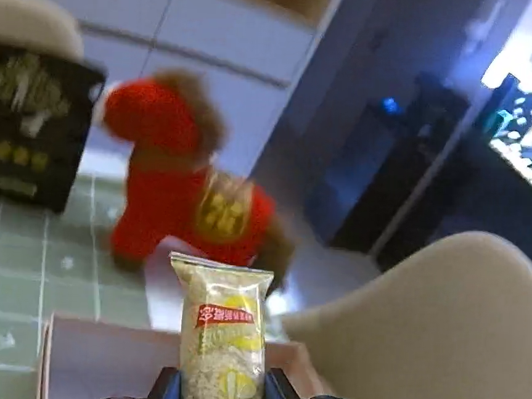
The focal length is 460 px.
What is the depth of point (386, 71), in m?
2.38
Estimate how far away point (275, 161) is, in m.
2.77
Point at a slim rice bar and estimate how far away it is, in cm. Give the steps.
Pixel: (222, 354)
Edges: (181, 378), (263, 378)
Apparent size = 263 - 181 = 82 px
Real size ~ 2.6 cm
Distance from the camera = focal length * real size / apparent size = 460 * 2.6 / 82 = 14.6 cm
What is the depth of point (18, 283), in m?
0.37
